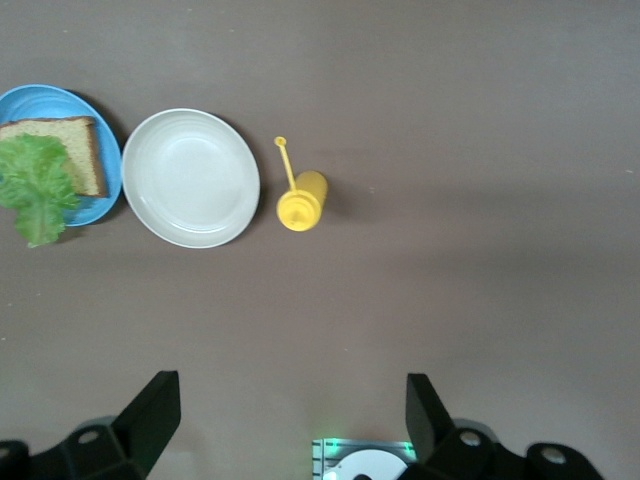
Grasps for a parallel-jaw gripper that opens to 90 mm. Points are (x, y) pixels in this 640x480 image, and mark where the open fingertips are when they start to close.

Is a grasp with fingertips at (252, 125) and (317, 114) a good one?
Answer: No

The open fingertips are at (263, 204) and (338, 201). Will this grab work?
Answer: Yes

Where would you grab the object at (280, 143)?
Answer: [[269, 208], [331, 197]]

